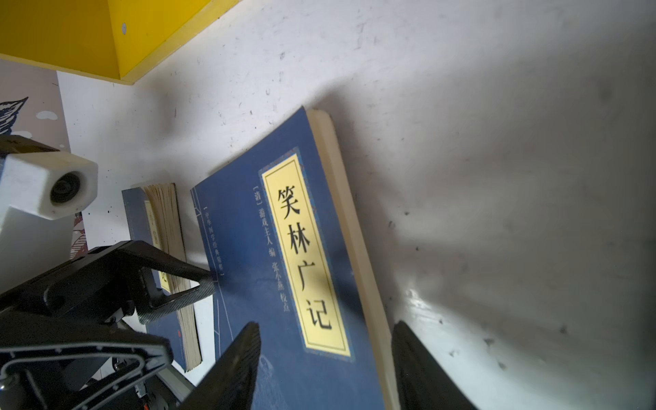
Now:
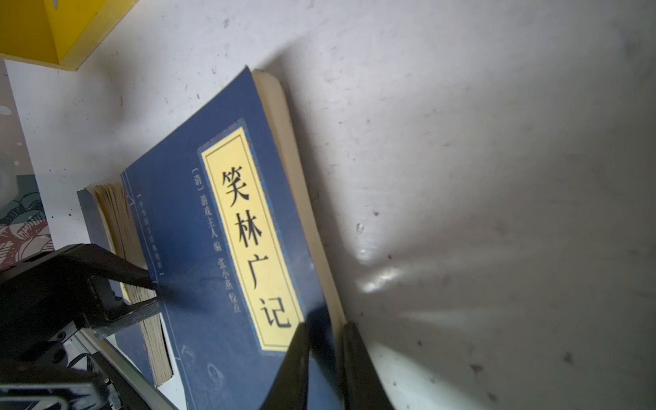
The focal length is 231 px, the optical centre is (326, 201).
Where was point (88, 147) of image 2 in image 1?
[136, 151]
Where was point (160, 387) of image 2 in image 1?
[189, 373]
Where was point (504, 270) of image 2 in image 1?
[512, 259]
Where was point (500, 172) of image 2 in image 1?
[509, 181]
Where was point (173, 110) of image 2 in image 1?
[225, 123]
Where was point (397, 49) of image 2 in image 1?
[428, 85]
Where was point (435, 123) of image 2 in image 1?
[457, 143]
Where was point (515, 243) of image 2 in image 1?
[521, 237]
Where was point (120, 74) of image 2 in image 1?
[176, 90]
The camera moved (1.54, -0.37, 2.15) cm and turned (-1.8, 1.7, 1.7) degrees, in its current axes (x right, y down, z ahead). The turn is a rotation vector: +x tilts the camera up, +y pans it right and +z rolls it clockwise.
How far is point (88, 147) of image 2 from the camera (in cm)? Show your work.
Same point in image 1: (136, 151)
Lens distortion: small
Corrected for the turn = (136, 151) rotated by (1.8, -1.7, -1.7) degrees = (121, 148)
Disparity in x = 121 - 88 = 33 px
Pixels from centre = 121 - 326 = -205 px
Depth = (focal length * move right - pixels from centre * move ahead) / disparity = (231 * 1.54 - (-205) * 2.15) / 33 = (355.74 - (-440.75)) / 33 = 796.49 / 33 = 24.1 cm
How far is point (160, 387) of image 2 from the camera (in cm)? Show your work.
Same point in image 1: (189, 373)
Lens distortion: small, but non-square pixels can throw off triangulation
Estimated depth: about 26.0 cm
